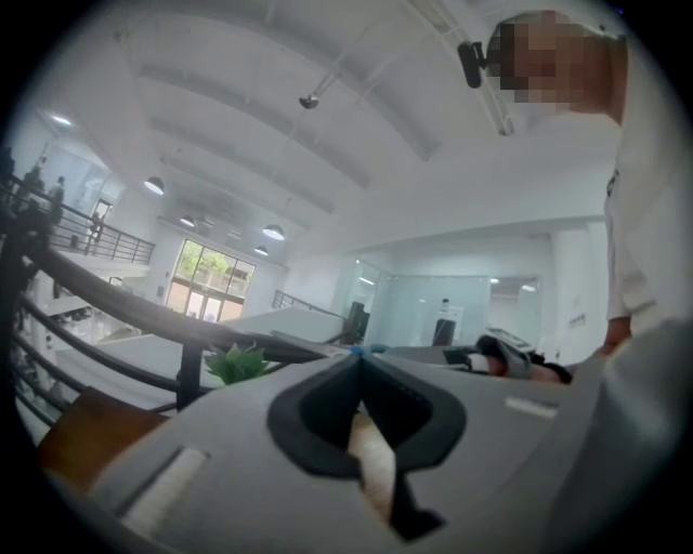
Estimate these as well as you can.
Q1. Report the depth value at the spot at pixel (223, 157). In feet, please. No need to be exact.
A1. The spot at pixel (223, 157) sits 9 ft from the camera.

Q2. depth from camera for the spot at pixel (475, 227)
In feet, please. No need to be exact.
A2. The depth of the spot at pixel (475, 227) is 5 ft.

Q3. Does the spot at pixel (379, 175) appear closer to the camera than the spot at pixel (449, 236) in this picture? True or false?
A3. False.

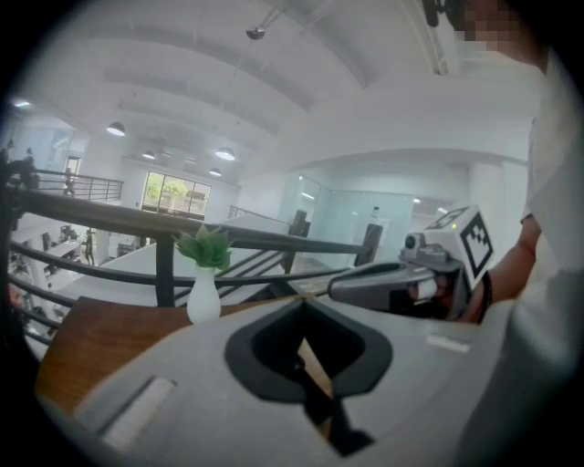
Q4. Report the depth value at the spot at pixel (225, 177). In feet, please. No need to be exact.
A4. The spot at pixel (225, 177) sits 20 ft from the camera.

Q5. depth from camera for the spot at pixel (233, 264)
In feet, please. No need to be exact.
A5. The depth of the spot at pixel (233, 264) is 7 ft.

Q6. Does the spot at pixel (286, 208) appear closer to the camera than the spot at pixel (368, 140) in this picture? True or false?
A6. False.

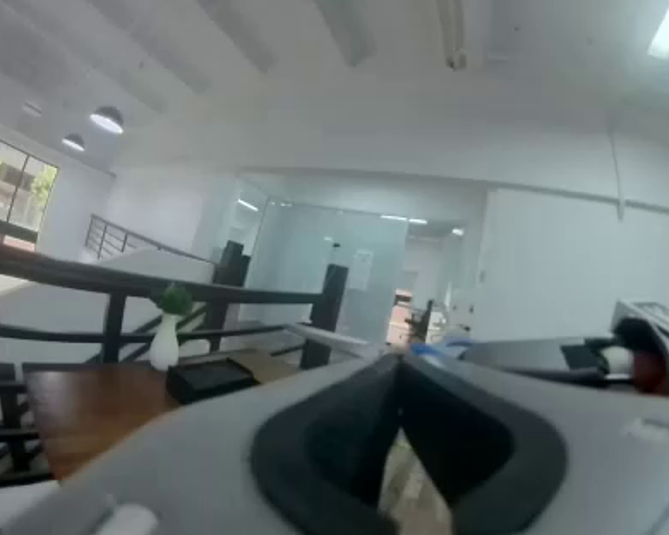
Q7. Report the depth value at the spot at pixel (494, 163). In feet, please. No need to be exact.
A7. The spot at pixel (494, 163) sits 6 ft from the camera.

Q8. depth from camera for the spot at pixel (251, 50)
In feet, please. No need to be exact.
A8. The depth of the spot at pixel (251, 50) is 9 ft.

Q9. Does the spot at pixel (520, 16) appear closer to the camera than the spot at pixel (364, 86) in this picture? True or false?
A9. True.

